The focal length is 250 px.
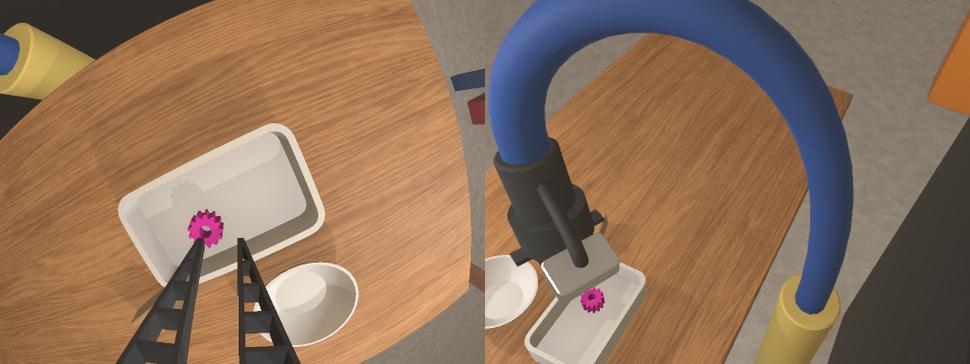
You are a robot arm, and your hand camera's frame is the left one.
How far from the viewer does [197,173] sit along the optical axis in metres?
0.223

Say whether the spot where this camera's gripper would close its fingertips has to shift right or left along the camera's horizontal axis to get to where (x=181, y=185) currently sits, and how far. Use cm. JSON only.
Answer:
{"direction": "left", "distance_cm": 4.3}

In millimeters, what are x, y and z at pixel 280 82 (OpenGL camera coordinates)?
(34, 92, -215)

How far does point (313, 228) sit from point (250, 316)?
0.403ft

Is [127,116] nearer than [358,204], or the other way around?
[127,116]

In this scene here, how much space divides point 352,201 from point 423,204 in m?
0.105

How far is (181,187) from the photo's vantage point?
0.224m

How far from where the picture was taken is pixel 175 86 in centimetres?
21.1

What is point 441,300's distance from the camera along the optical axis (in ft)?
0.893

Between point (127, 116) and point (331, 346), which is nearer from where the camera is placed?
point (127, 116)

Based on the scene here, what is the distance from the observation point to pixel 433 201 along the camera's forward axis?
24.2 cm

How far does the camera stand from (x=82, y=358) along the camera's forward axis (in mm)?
266

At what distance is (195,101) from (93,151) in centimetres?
11.4

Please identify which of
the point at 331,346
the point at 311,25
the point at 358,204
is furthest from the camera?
the point at 331,346

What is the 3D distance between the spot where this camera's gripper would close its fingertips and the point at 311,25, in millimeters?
215

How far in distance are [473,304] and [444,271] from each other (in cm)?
250.3

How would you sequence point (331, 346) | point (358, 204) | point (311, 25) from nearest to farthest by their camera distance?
point (311, 25) → point (358, 204) → point (331, 346)

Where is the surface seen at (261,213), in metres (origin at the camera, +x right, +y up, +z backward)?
(0.017, -0.030, -0.231)

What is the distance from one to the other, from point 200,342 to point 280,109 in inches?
11.04

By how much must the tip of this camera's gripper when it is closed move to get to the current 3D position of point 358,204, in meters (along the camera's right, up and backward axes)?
(0.133, 0.013, -0.090)

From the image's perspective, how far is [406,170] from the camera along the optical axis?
233 millimetres

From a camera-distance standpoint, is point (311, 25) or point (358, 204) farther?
point (358, 204)

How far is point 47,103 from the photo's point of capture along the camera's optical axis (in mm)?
206

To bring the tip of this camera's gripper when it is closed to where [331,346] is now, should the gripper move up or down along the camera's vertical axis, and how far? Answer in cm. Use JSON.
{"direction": "down", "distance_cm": 18.5}

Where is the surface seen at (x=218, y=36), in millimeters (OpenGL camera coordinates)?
(-23, 136, -205)

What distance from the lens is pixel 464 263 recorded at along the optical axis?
263mm

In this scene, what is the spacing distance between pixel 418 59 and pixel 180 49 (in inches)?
10.35
